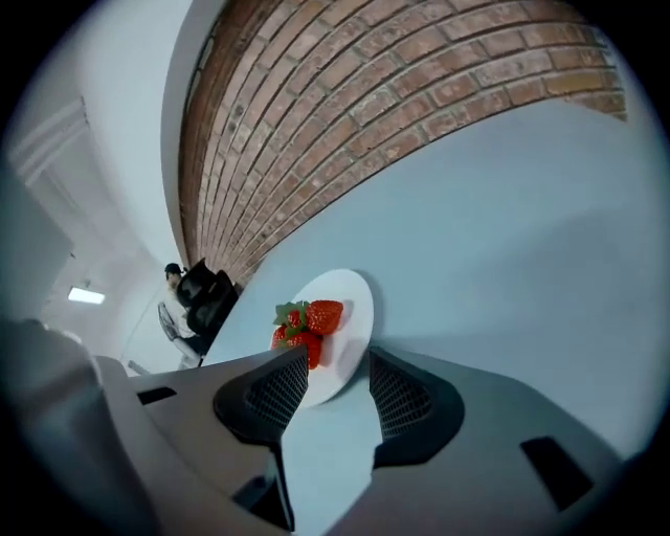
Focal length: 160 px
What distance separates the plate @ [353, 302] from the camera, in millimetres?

140 mm.

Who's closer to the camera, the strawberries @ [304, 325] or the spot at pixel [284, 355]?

The spot at pixel [284, 355].

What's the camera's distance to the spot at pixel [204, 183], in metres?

0.587 m.

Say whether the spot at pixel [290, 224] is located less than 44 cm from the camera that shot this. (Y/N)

N.

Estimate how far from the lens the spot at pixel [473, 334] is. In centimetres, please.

7.2 cm.

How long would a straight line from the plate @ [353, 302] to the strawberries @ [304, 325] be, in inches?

2.0 in.

